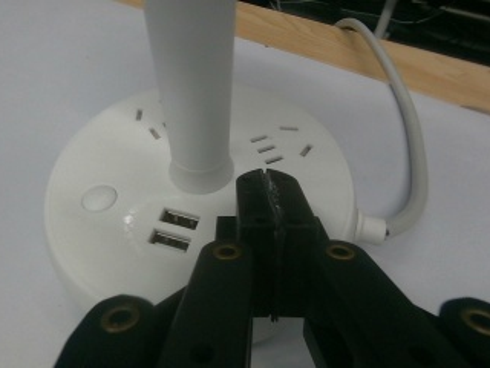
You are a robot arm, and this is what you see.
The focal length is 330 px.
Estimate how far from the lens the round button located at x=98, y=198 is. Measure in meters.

0.118 meters

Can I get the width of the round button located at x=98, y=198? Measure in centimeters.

1.2 centimeters

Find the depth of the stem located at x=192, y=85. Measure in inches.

3.5 inches

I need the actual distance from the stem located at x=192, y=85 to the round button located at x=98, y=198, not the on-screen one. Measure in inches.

2.3 inches

